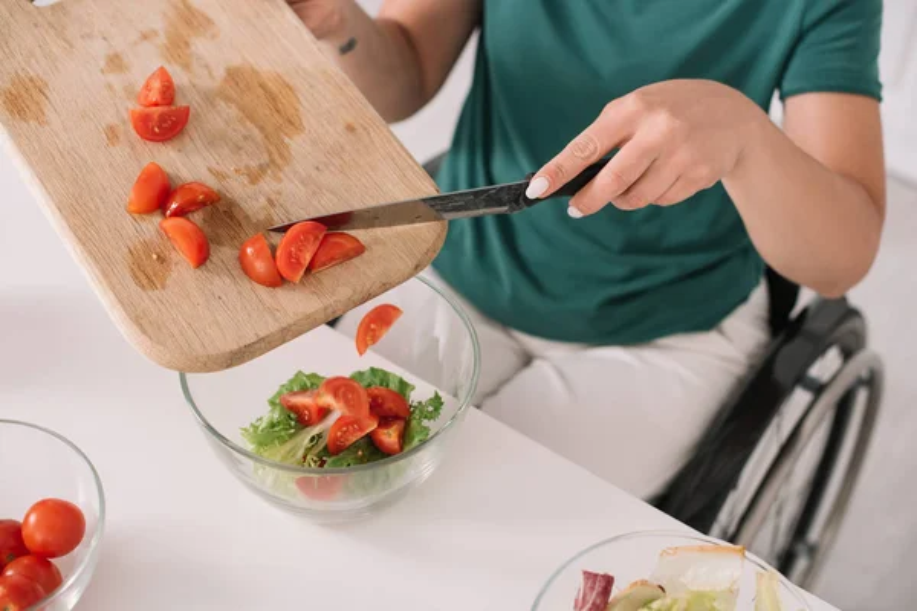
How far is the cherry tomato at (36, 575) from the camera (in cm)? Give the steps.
Edge pixels: (11, 560), (62, 583)
Physical size ≈ 4.5 cm
Apparent size = √((62 - 11)² + (583 - 560)²) = 56 px
Focal length ≈ 970 px
Distance from the camera = focal length · physical size / apparent size = 970 · 4.5 / 56 = 77.9 cm
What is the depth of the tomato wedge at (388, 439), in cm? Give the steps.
Edge pixels: (388, 418), (388, 456)
Physical size ≈ 3.5 cm
Apparent size = 456 - 418 = 38 px
Distance from the camera = focal length · physical size / apparent size = 970 · 3.5 / 38 = 89.3 cm
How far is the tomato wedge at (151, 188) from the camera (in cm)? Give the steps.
Edge pixels: (158, 164), (133, 214)
Physical size ≈ 5.4 cm
Apparent size = √((158 - 133)² + (214 - 164)²) = 56 px
Distance from the camera = focal length · physical size / apparent size = 970 · 5.4 / 56 = 93.5 cm
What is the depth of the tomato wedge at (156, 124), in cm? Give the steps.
Edge pixels: (129, 120), (189, 118)
Physical size ≈ 6.1 cm
Apparent size = √((189 - 129)² + (120 - 118)²) = 60 px
Distance from the camera = focal length · physical size / apparent size = 970 · 6.1 / 60 = 98.6 cm
